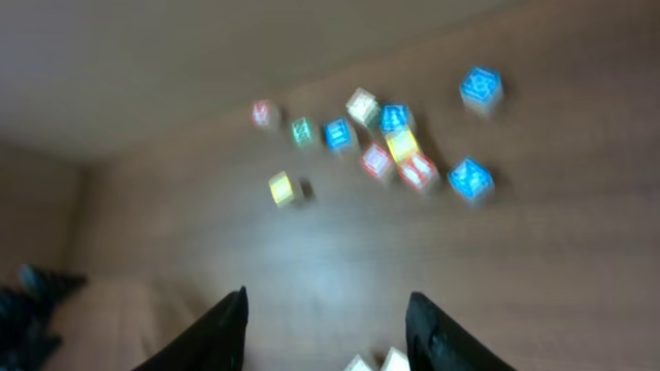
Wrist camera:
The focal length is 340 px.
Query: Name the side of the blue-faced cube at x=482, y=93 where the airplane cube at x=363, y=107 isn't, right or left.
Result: right
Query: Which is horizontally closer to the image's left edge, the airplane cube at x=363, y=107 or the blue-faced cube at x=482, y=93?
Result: the airplane cube
